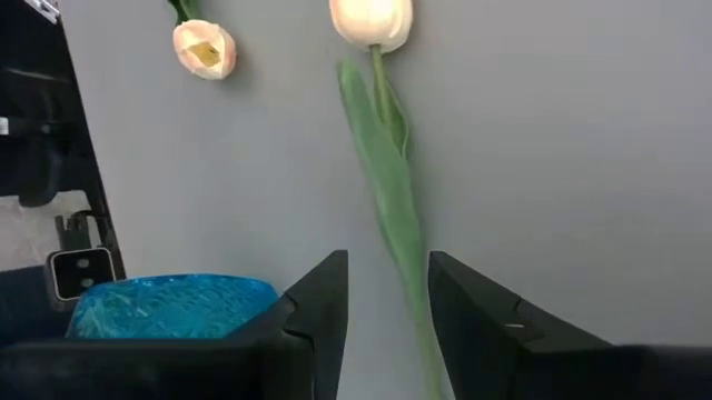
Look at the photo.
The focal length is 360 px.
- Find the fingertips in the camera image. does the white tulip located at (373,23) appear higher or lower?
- higher
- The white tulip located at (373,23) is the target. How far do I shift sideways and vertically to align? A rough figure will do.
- 4 mm to the left, then 72 mm up
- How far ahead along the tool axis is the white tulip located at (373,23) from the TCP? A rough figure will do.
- roughly 61 mm
